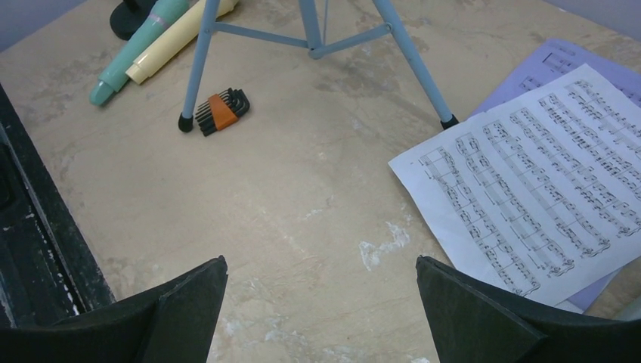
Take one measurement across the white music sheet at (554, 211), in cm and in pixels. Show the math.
Actual span ≈ 21.4 cm
Edges: (498, 106), (592, 282)
Span in the image = √((592 - 498)² + (282 - 106)²) = 200 px
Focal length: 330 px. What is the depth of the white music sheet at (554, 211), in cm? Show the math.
Distance from the camera = focal length · actual span / span in the image = 330 · 21.4 / 200 = 35.3 cm
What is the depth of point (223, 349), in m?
0.34
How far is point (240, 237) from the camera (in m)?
0.39
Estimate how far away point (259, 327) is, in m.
0.34
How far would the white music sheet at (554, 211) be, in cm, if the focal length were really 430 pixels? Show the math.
Distance from the camera = focal length · actual span / span in the image = 430 · 21.4 / 200 = 46.0 cm
